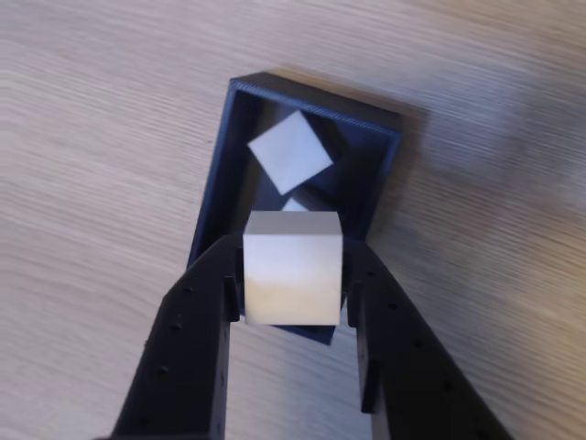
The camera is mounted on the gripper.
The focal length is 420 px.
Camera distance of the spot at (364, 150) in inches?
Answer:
The spot at (364, 150) sits 5.9in from the camera.
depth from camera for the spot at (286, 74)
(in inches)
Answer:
In camera coordinates, the spot at (286, 74) has a depth of 6.0in.
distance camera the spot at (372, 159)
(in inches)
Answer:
The estimated depth of the spot at (372, 159) from the camera is 6.0in.
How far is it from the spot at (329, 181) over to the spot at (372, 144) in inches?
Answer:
As the crow flies, the spot at (329, 181) to the spot at (372, 144) is 0.8in.
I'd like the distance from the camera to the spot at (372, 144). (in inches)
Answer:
The spot at (372, 144) has a depth from the camera of 5.9in.
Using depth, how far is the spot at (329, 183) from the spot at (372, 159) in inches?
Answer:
The estimated distance from the spot at (372, 159) to the spot at (329, 183) is 0.7in.
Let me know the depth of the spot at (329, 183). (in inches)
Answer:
The camera is separated from the spot at (329, 183) by 6.2in.
